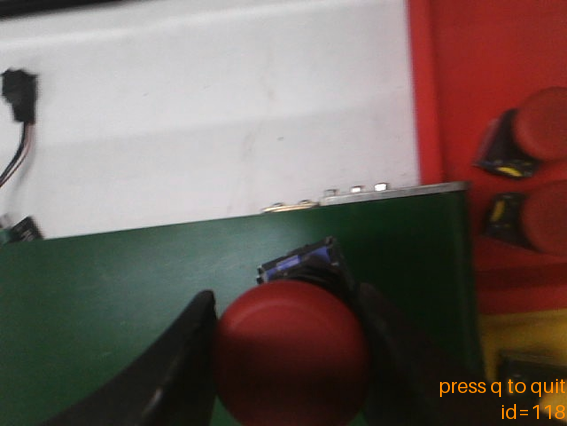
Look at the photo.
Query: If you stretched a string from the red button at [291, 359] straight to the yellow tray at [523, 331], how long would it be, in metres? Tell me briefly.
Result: Somewhere around 0.246 meters.
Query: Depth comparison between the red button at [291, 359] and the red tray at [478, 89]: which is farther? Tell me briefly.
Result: My answer is the red tray.
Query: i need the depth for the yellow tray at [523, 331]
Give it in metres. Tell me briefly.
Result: Around 0.276 meters.
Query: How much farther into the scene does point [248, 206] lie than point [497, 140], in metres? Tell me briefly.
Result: Point [248, 206] is farther by 0.057 meters.
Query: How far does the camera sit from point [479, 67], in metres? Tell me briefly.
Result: About 0.303 meters from the camera.
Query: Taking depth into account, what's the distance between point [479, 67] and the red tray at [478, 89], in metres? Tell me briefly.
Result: My estimate is 0.015 meters.
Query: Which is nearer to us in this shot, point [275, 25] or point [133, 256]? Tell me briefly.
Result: Point [133, 256] is the nearer one.
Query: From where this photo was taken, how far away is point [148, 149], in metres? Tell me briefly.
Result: Approximately 0.329 meters.
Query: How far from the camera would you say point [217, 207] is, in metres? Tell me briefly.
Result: The depth is 0.319 meters.
